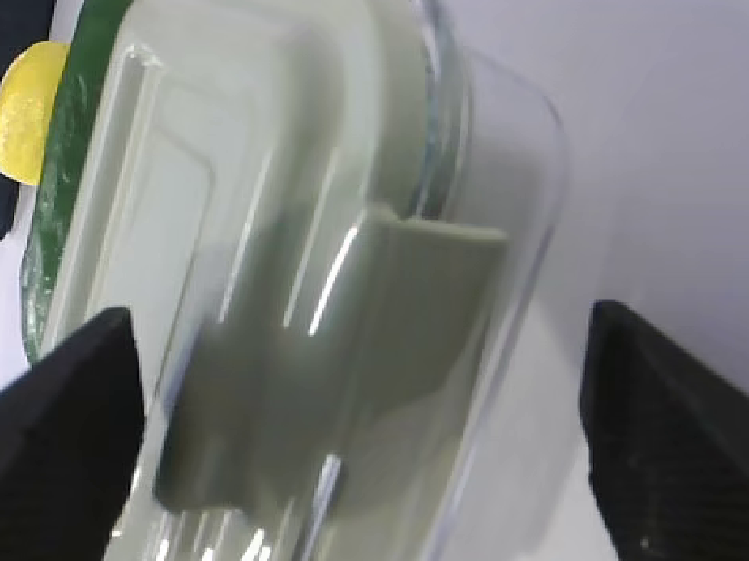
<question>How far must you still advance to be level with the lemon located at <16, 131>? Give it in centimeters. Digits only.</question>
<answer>20.6</answer>
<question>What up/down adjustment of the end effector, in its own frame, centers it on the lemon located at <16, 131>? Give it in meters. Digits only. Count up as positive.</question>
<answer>-0.036</answer>
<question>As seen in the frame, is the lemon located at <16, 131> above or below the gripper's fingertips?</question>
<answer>above</answer>
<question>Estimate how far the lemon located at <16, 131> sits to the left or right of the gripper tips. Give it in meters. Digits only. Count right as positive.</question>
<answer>-0.136</answer>
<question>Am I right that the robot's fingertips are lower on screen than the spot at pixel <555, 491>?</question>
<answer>no</answer>
